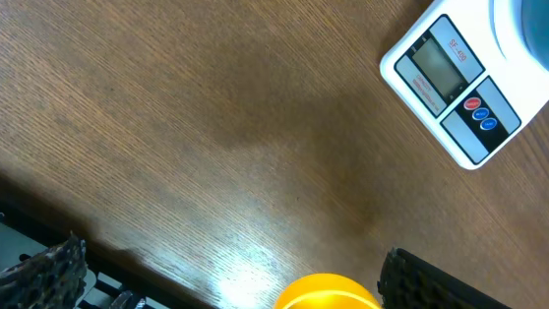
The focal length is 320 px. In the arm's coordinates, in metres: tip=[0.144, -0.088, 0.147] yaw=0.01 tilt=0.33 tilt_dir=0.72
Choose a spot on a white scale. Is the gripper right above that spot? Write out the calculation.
White scale: at (461, 70)
Going straight down, the gripper lands at: (184, 144)
Error right in the picture ≈ 0.229 m
Error up in the picture ≈ 0.058 m
Picture right, in the arm's axes = (cos(yaw), sin(yaw)) = (cos(0.01), sin(0.01)) = (1.000, 0.010)
Picture up, in the arm's axes = (-sin(yaw), cos(yaw)) = (-0.010, 1.000)
Move = error right · picture right + error up · picture up = 0.229 · (1.000, 0.010) + 0.058 · (-0.010, 1.000) = (0.228, 0.060) m
Goal = tip + move = (0.144, -0.088) + (0.228, 0.060) = (0.372, -0.028) m
Distance to move = √(0.228² + 0.060²) = 0.236 m
Lined up (within 0.02 m)? 0.236 ≥ 0.02, so no
